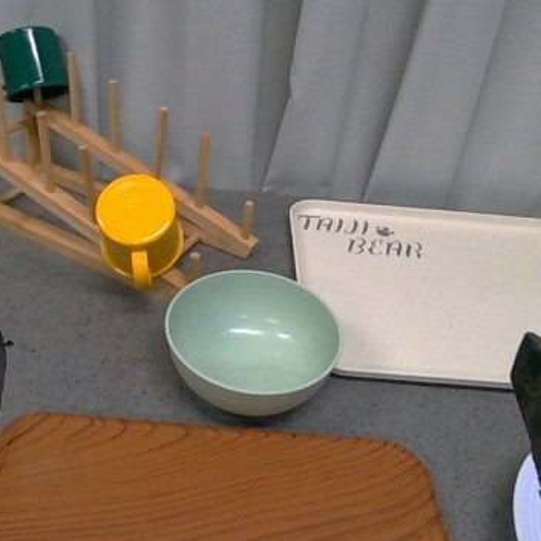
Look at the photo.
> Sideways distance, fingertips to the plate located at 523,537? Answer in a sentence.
Measured sideways from the fingers, the position of the plate located at 523,537 is 187 mm to the right.
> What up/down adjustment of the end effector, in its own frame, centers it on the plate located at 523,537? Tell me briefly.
Go 271 mm down.
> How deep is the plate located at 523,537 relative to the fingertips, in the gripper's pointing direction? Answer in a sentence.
Counting only the direction the gripper points, the plate located at 523,537 is ahead of the jaw tips by 147 mm.
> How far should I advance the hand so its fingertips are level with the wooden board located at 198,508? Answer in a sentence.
Along the tool axis, the wooden board located at 198,508 sits beyond the tool tip by 172 mm.
